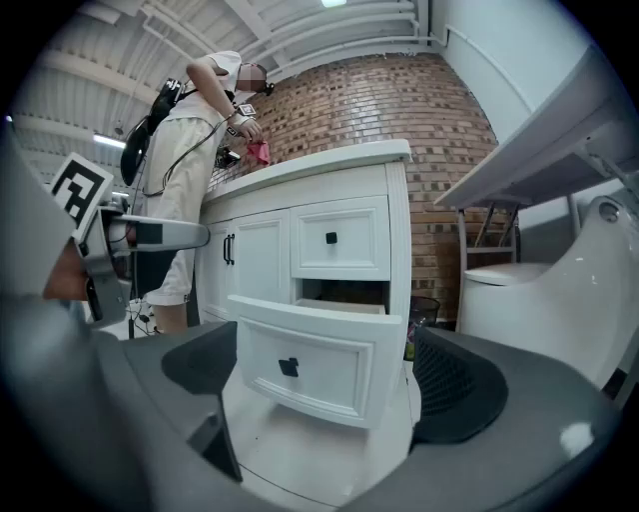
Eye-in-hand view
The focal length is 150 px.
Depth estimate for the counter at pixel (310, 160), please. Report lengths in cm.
Depth: 39.3 cm.
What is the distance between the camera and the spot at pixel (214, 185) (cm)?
The camera is 140.6 cm from the spot at pixel (214, 185).
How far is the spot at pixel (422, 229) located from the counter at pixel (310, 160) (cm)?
roughly 66.8 cm
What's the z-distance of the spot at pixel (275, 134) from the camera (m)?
1.055 m.
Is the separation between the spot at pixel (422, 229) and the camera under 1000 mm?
yes
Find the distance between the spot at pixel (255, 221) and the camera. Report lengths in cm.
The depth is 51.6 cm.
